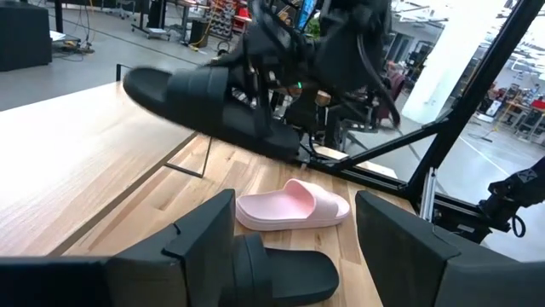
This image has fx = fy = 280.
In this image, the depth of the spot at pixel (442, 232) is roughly 7.1 cm.
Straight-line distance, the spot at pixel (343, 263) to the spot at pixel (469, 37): 454.8 cm.
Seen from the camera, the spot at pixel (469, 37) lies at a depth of 376.7 cm.
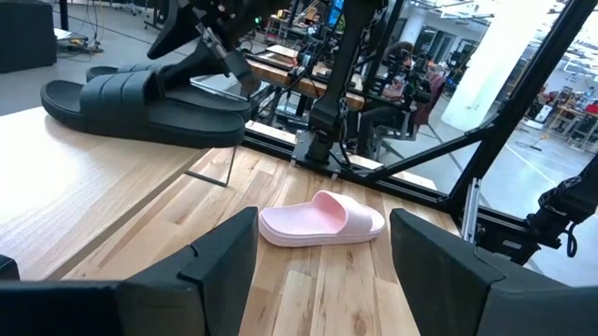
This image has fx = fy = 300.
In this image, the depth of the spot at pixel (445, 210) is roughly 76.8 cm.
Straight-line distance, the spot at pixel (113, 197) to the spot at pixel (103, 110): 15.7 cm.
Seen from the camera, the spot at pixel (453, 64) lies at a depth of 427.6 cm.
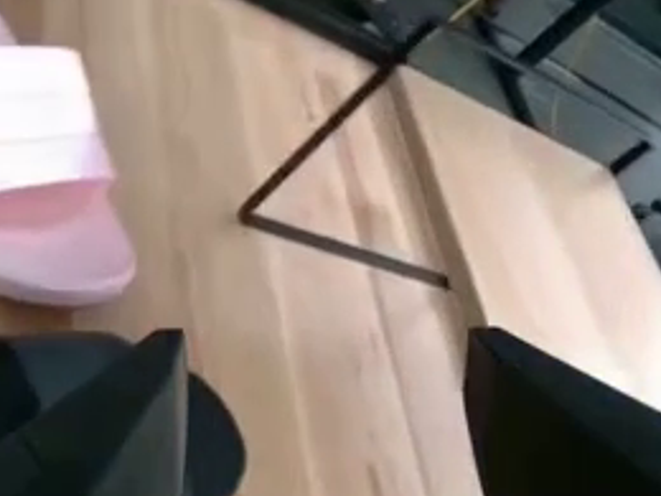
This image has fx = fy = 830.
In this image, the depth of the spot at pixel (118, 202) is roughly 46.1 cm.
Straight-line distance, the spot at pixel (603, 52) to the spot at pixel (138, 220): 458.5 cm.
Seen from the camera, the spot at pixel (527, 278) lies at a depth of 39.5 cm.
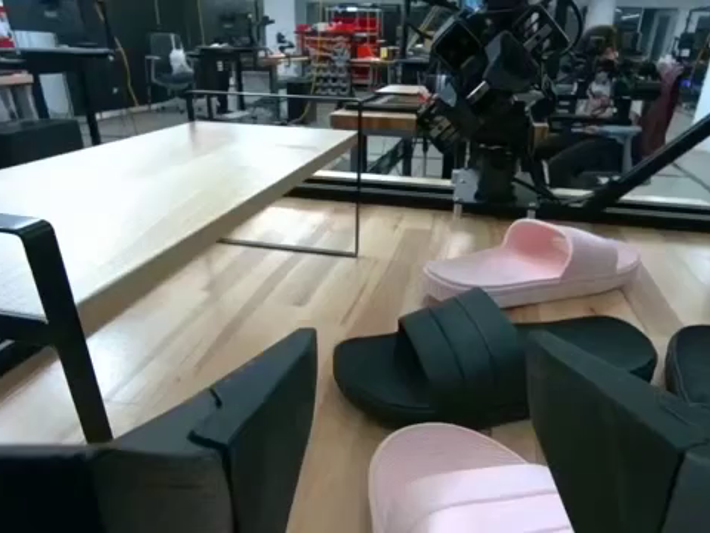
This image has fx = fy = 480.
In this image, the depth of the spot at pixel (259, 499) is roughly 7.2 cm.
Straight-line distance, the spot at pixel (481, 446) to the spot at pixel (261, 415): 23.6 cm.
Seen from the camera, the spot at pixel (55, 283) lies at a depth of 16.6 cm.
